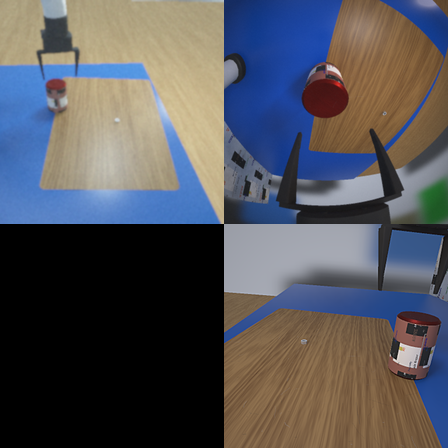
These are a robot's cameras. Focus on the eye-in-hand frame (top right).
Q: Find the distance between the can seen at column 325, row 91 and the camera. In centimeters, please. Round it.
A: around 15 centimeters
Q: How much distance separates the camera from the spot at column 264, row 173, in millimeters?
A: around 665 millimeters
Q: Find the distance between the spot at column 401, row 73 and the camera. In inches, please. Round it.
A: around 10 inches
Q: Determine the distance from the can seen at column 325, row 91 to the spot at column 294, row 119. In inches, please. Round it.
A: around 9 inches
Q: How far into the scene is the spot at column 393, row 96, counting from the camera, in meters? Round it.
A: around 0.30 meters
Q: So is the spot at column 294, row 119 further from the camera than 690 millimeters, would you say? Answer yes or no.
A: no
